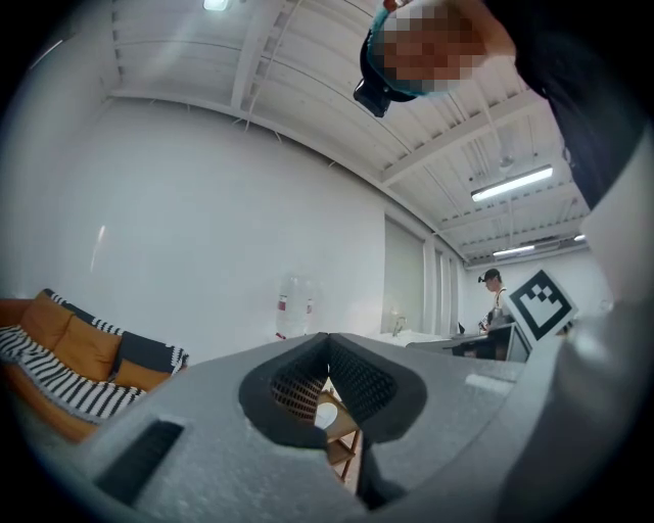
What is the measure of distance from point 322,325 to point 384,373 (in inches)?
54.80

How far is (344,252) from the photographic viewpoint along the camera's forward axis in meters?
1.62

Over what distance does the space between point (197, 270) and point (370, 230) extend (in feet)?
6.05

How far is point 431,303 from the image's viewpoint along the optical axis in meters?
2.70

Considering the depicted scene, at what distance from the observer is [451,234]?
11.027 feet

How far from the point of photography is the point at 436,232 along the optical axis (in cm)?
304.2

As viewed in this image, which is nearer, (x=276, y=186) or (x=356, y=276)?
(x=276, y=186)

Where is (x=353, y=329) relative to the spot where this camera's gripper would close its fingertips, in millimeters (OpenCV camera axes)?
(266, 685, 1395)

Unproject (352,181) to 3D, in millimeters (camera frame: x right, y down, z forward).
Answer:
(338, -1030, 1915)

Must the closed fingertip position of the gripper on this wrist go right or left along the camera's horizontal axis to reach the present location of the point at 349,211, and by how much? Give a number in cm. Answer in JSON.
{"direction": "right", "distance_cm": 26.9}

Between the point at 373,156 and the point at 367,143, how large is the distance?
0.23 metres

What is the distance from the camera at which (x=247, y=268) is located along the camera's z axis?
1108 millimetres

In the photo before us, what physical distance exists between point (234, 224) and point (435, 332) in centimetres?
414.1

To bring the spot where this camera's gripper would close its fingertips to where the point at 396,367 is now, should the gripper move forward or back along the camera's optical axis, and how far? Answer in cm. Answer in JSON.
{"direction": "back", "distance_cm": 4.8}

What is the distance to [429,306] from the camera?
8.875 feet

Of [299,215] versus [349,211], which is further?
[349,211]

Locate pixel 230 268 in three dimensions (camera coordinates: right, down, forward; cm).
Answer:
(-71.7, 7.3, 104.1)

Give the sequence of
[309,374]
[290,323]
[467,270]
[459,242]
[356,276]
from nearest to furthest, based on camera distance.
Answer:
[309,374], [290,323], [356,276], [459,242], [467,270]

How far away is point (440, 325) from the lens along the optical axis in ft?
10.27

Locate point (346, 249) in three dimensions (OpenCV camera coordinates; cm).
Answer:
(21.8, -9.4, 164.6)

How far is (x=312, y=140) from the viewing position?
1.45 metres

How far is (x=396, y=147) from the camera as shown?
5.135 feet

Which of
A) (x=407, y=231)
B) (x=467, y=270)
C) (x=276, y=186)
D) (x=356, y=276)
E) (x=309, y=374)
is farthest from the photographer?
(x=467, y=270)

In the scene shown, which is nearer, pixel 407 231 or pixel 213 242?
pixel 213 242

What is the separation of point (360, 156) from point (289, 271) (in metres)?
1.72

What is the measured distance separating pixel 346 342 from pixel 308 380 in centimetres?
3.5

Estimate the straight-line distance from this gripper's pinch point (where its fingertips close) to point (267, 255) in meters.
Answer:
1.20
